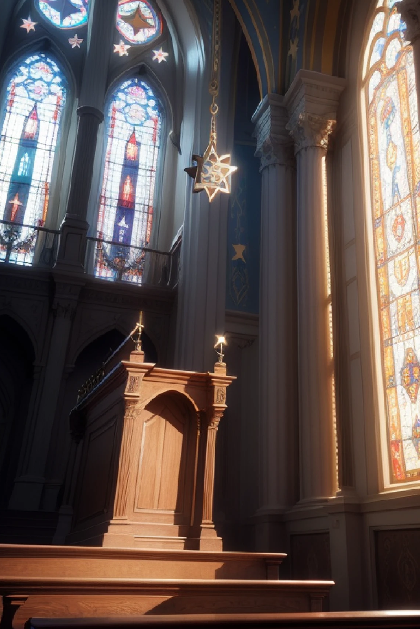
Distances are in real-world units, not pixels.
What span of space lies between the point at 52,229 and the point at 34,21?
5328 millimetres

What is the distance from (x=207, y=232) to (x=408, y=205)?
4.72m

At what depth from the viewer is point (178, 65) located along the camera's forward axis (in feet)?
45.7

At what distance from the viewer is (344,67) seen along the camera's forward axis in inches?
322

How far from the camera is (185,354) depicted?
9.95m

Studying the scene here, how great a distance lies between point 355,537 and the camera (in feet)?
19.3

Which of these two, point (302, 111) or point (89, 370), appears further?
point (89, 370)

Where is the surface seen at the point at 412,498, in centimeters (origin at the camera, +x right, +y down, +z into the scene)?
(179, 163, 523)

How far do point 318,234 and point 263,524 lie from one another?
364 centimetres

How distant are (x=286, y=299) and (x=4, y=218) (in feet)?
22.6

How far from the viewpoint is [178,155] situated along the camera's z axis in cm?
1352

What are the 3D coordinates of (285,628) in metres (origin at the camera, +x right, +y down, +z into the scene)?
(0.24, 1.00, 1.89)

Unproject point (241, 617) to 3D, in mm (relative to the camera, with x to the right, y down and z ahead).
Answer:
(101, 967, 1885)

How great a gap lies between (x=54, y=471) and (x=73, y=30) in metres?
9.95

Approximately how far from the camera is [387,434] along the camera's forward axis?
20.2ft

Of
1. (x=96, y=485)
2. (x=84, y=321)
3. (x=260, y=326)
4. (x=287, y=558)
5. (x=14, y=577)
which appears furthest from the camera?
(x=84, y=321)

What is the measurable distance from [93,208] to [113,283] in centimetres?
211

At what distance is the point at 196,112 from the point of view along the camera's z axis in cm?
1175

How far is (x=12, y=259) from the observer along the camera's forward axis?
11.7m

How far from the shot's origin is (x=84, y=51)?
13.6 m

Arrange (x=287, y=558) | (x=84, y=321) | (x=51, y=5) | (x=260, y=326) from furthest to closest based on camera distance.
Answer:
(x=51, y=5) → (x=84, y=321) → (x=260, y=326) → (x=287, y=558)

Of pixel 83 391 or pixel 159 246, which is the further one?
pixel 159 246
